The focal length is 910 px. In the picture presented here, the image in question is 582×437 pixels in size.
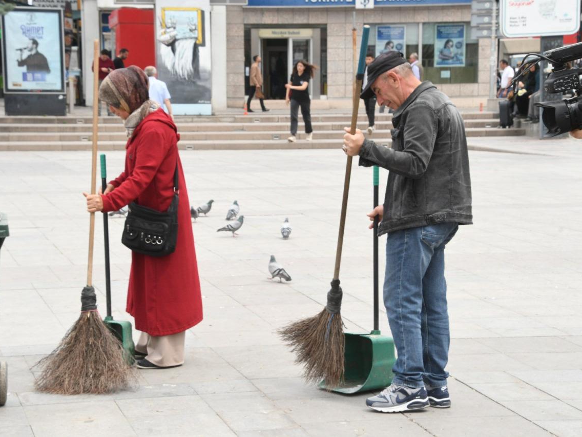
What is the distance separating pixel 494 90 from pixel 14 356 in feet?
87.0

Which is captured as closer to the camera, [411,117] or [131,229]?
[411,117]

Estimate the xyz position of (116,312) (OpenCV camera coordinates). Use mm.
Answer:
(-1261, 674, 6584)

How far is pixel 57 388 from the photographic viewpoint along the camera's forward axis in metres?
4.81

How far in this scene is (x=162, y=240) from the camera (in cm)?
508

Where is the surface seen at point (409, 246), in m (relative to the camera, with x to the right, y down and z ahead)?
(0.57, 0.14, 4.42)

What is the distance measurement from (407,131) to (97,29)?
26.6m

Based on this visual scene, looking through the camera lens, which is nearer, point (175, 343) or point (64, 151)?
point (175, 343)

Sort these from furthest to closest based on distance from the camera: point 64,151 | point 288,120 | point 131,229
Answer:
point 288,120 > point 64,151 > point 131,229

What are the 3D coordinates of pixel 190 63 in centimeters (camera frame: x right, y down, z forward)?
(-255, -392, 2310)

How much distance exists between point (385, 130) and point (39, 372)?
1814cm

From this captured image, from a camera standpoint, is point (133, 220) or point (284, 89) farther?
point (284, 89)

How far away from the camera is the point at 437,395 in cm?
460

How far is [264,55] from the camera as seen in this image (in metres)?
32.4

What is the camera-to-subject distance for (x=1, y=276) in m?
7.66

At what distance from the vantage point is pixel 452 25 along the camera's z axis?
106ft

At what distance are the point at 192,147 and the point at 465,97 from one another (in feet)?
48.8

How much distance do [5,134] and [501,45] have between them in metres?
22.6

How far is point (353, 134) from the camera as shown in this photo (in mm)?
4371

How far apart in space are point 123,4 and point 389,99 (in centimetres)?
2151

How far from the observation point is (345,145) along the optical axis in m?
4.39

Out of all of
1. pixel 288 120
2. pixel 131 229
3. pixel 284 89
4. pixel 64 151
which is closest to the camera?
pixel 131 229

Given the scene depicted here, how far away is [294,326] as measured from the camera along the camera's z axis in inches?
198
